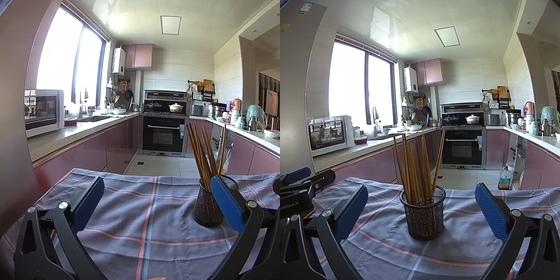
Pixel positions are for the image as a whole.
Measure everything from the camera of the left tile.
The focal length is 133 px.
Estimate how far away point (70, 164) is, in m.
0.59
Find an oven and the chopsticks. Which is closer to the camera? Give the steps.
Oven: at (164, 134), depth ≈ 246.6 cm
Chopsticks: at (203, 155), depth ≈ 26.4 cm
Compare the depths: 26.4 < 246.6
Closer to the camera: chopsticks
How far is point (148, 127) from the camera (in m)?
2.44
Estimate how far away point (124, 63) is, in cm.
237.1
